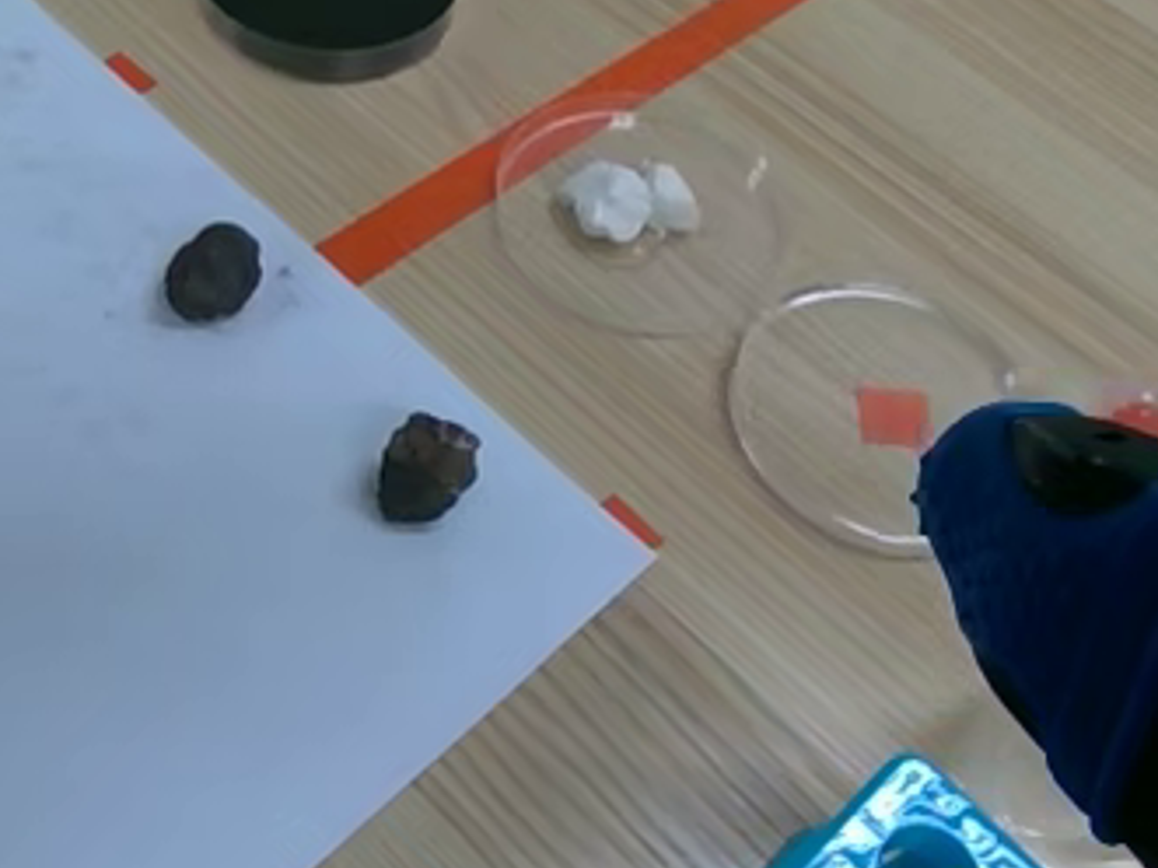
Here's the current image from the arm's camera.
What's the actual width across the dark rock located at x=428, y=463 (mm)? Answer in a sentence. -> The width across the dark rock located at x=428, y=463 works out to 24 mm.
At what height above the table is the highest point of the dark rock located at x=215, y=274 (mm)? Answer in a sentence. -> Measured up from the table, the highest point of the dark rock located at x=215, y=274 is at 17 mm.
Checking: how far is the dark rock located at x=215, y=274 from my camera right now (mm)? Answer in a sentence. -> In camera coordinates, the dark rock located at x=215, y=274 has a depth of 374 mm.
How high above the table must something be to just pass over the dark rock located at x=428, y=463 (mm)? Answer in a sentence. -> Measured up from the table, the highest point of the dark rock located at x=428, y=463 is at 20 mm.
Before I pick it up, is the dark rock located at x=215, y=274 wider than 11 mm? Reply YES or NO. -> YES
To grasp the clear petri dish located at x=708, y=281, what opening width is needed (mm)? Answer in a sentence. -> A grasp on the clear petri dish located at x=708, y=281 requires a jaw opening of about 89 mm.
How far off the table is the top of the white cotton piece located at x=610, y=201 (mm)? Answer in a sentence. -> The top of the white cotton piece located at x=610, y=201 is 16 mm above the table.
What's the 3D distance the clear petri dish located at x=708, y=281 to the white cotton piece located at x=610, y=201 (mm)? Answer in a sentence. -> Measured point to point, the clear petri dish located at x=708, y=281 and the white cotton piece located at x=610, y=201 are 38 mm apart.
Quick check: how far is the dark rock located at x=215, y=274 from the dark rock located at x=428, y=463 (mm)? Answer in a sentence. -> Going straight from the dark rock located at x=215, y=274 to the dark rock located at x=428, y=463 covers 84 mm.
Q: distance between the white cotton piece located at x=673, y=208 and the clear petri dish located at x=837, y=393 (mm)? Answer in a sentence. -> As the crow flies, the white cotton piece located at x=673, y=208 to the clear petri dish located at x=837, y=393 is 75 mm.
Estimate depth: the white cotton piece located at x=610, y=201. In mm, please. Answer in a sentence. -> Looking through the camera, the white cotton piece located at x=610, y=201 is about 410 mm away.
